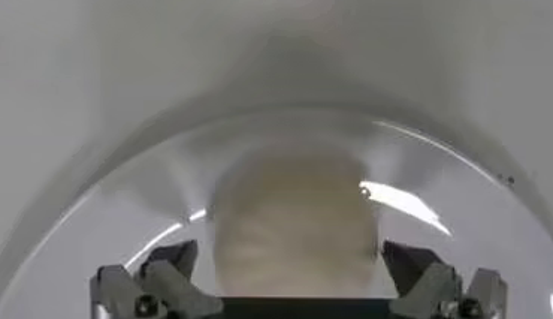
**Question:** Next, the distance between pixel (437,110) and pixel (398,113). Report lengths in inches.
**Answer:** 0.9 in

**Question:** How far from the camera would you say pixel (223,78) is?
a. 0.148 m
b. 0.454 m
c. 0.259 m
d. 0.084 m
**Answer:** c

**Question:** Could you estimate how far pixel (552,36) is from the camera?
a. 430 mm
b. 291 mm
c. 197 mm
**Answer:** b

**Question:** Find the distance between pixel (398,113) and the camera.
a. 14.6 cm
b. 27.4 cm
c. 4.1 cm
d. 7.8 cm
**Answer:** b

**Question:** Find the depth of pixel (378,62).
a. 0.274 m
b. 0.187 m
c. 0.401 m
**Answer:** a

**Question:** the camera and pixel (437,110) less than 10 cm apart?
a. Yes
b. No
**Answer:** b

